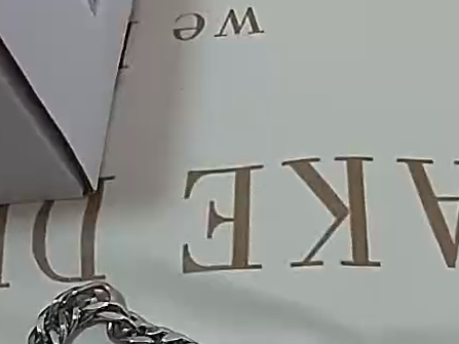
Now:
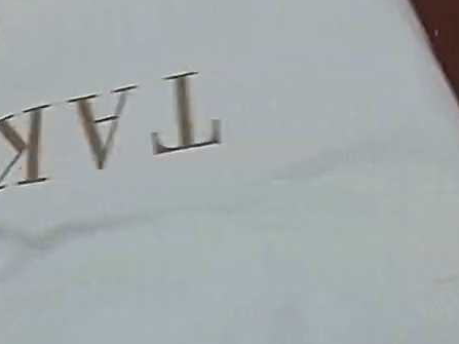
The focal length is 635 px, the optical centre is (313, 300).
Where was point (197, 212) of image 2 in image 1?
out of view
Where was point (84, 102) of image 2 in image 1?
[418, 167]
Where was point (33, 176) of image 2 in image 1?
[361, 256]
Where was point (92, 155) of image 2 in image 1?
[439, 246]
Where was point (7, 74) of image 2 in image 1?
[281, 88]
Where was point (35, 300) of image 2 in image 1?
out of view
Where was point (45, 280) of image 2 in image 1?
out of view
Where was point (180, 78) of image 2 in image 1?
out of view
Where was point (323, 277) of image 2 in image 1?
out of view
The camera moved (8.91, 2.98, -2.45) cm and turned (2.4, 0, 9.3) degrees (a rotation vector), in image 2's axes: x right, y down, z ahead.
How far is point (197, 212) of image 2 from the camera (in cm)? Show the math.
Same point in image 1: out of view, so can't triangulate
Depth: about 16.0 cm
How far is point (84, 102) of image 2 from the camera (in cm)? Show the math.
Same point in image 1: (418, 167)
Lens distortion: too large to triangulate
Depth: about 17.7 cm
